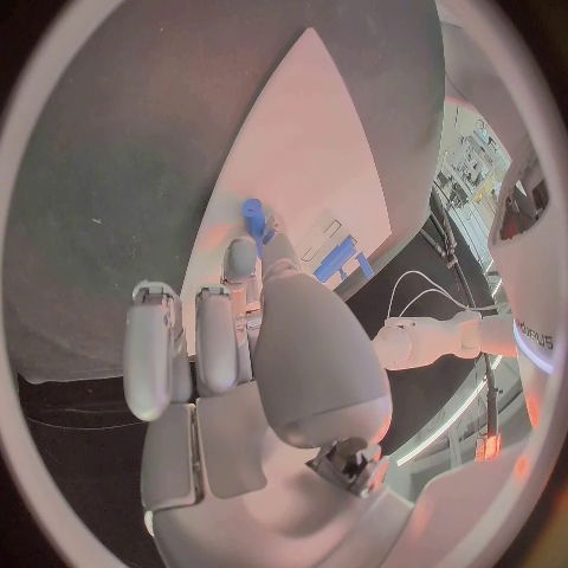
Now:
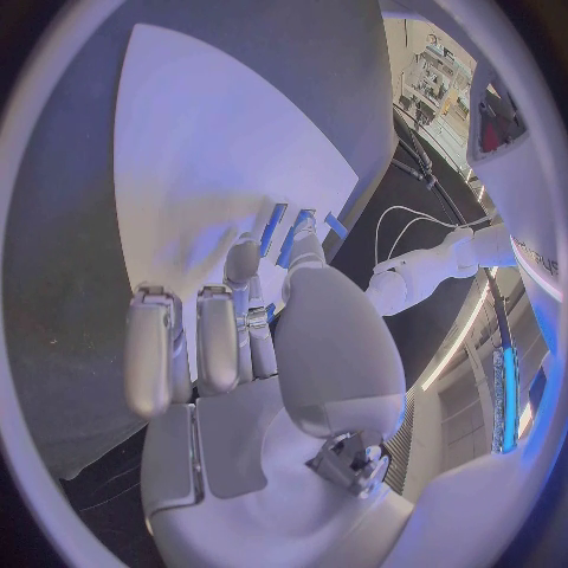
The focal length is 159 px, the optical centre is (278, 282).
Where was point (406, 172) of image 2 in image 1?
[431, 245]
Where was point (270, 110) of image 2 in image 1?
[356, 146]
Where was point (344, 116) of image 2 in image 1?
[397, 174]
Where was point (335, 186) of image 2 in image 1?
[374, 229]
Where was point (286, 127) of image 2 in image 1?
[361, 164]
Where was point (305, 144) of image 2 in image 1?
[367, 184]
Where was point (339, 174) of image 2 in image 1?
[379, 220]
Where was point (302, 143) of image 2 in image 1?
[365, 182]
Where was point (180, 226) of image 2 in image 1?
[269, 195]
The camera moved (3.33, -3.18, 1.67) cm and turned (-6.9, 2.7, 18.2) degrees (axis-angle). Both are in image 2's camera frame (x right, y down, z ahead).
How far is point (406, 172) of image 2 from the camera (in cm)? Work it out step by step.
In image 1: (431, 245)
Lens distortion: too large to triangulate
Depth by eye ≈ 50.5 cm
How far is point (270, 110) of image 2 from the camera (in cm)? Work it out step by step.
In image 1: (356, 146)
Lens distortion: too large to triangulate
Depth by eye ≈ 8.2 cm
